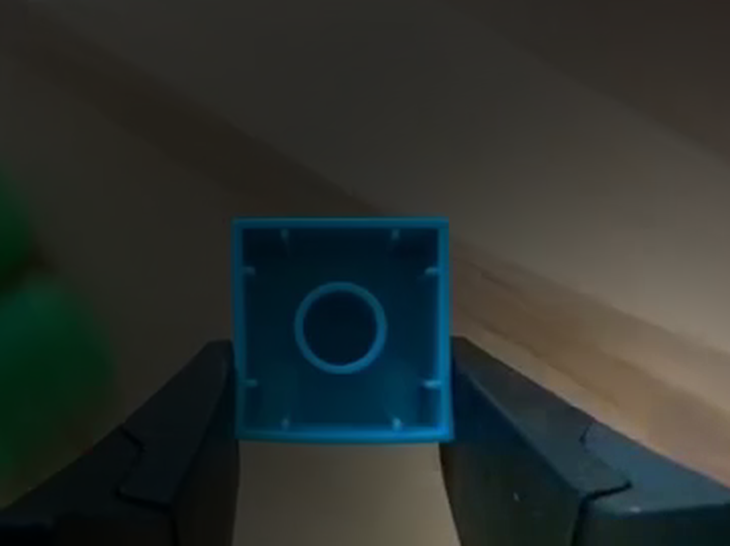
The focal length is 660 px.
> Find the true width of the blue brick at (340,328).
30 mm
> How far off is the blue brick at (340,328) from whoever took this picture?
97 mm
